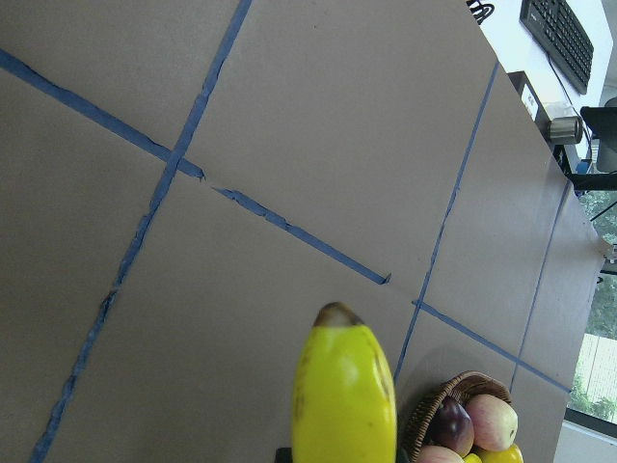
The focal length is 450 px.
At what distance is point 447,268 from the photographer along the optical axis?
65.2 centimetres

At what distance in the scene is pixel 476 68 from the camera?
2.123 feet

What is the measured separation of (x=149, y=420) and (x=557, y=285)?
3.037 feet

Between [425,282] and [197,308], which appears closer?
[197,308]

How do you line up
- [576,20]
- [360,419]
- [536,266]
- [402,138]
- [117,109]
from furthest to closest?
[576,20]
[536,266]
[402,138]
[117,109]
[360,419]

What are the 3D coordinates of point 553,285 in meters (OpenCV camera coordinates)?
(0.529, 0.112, 0.969)

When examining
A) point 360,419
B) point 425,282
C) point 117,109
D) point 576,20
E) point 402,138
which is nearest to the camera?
point 360,419

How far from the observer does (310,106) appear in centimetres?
43.8

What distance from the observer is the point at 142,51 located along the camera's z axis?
0.322 meters

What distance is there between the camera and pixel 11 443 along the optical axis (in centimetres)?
29.1

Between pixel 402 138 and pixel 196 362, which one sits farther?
pixel 402 138

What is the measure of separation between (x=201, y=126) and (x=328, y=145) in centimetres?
14.6

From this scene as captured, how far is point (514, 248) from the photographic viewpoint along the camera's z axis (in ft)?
2.641

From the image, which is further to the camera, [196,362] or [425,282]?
[425,282]

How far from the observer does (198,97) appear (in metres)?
0.356

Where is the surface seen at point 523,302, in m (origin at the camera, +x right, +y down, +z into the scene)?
(0.414, 0.132, 0.863)

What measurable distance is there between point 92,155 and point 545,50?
3.521 ft

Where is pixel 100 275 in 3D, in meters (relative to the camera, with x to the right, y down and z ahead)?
(-0.148, 0.029, 0.319)

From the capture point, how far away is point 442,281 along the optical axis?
64.4cm

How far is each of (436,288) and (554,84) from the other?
2.525ft

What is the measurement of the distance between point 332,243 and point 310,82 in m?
0.165

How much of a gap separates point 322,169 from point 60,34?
0.827ft

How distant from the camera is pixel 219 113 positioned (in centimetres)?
37.0
